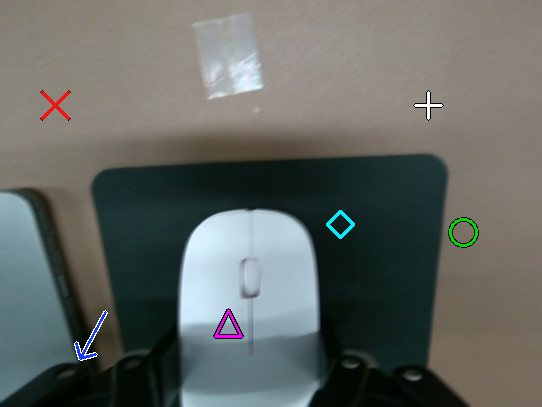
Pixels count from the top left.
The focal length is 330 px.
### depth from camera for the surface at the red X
13.7 centimeters

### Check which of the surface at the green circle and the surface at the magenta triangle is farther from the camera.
the surface at the green circle

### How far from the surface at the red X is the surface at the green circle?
19.4 centimeters

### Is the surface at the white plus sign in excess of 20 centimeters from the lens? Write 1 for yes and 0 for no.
0

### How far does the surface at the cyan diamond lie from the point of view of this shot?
15.5 centimeters

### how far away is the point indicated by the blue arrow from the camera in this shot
16.1 centimeters

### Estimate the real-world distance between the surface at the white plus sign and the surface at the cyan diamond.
6.5 centimeters

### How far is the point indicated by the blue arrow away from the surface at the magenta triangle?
8.4 centimeters

